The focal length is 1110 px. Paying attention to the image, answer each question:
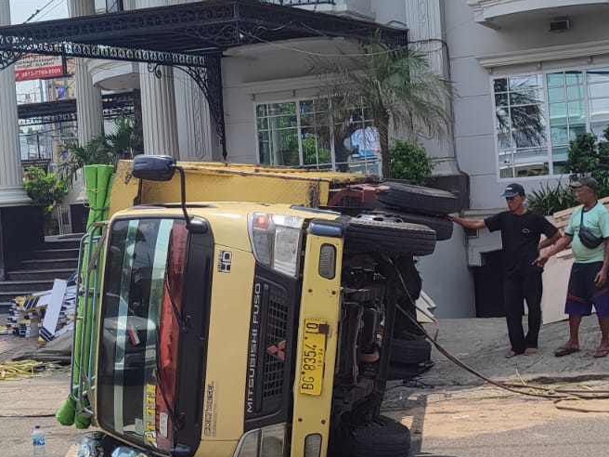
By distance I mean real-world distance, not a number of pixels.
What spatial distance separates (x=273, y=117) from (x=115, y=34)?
4858 mm

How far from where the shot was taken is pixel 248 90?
21325mm

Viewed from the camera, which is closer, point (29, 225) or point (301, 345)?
point (301, 345)

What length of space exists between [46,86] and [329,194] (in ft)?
191

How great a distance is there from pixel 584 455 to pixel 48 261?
1475 centimetres

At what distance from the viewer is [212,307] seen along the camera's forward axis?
6591 mm

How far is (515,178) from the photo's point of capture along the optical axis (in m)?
19.1

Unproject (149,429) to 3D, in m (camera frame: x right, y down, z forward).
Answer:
(-0.96, 1.23, 6.79)

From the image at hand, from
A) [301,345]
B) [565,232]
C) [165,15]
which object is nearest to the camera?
[301,345]

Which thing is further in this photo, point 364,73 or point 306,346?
point 364,73

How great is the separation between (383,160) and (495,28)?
11.1ft

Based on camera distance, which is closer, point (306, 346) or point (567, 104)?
point (306, 346)

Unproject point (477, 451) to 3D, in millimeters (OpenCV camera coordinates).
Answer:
(1209, 1561, 7798)

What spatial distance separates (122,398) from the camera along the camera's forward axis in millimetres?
6926

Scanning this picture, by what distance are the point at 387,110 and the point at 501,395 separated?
815 cm

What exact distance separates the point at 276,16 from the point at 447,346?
6571mm

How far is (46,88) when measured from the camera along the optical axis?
63993 millimetres

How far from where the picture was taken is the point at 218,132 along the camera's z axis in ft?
70.2

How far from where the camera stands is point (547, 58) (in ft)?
61.2

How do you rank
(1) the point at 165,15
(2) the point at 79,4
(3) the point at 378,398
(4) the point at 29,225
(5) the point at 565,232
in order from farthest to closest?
(2) the point at 79,4 > (4) the point at 29,225 > (1) the point at 165,15 > (5) the point at 565,232 > (3) the point at 378,398

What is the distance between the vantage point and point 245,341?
6.55 m

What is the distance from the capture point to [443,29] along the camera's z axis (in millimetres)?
19543

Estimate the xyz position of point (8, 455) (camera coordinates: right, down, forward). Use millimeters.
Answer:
(-2374, 1820, 8842)
